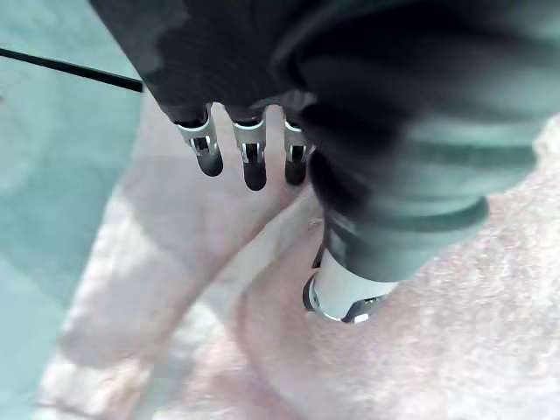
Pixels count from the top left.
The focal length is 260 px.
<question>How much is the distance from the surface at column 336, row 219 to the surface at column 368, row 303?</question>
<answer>1.9 in</answer>
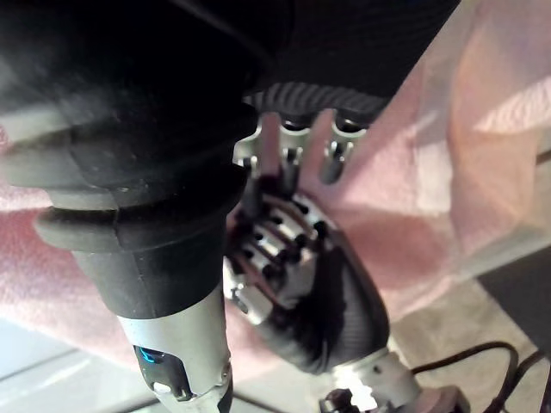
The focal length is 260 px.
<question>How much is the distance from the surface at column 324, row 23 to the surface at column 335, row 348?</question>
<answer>8.3 in</answer>
